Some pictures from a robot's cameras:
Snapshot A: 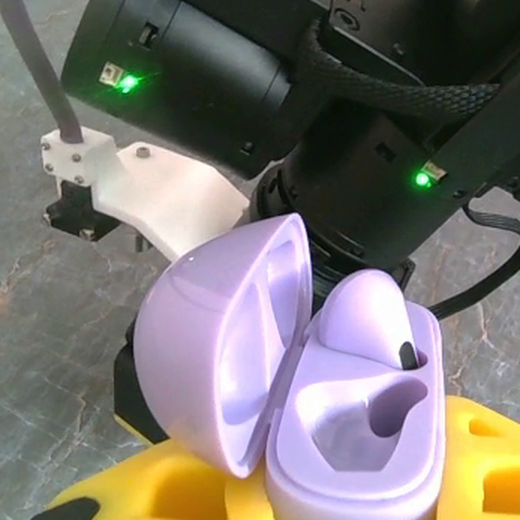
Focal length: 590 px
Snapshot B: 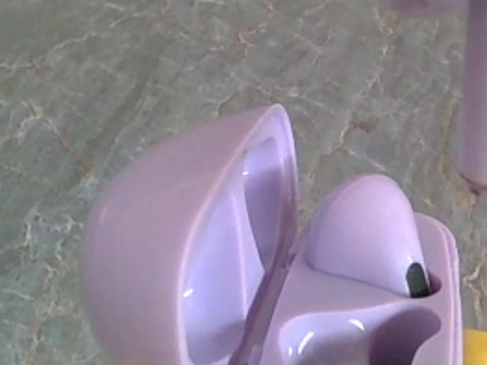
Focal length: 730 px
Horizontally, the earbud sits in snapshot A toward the right.
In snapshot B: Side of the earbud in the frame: right.
